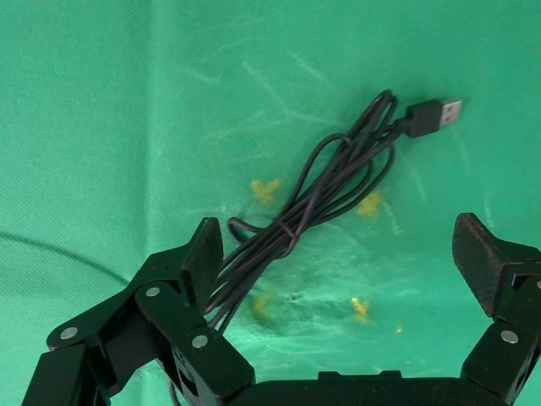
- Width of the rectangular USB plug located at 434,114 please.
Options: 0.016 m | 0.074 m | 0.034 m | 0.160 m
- 0.016 m
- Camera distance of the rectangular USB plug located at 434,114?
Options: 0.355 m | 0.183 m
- 0.183 m
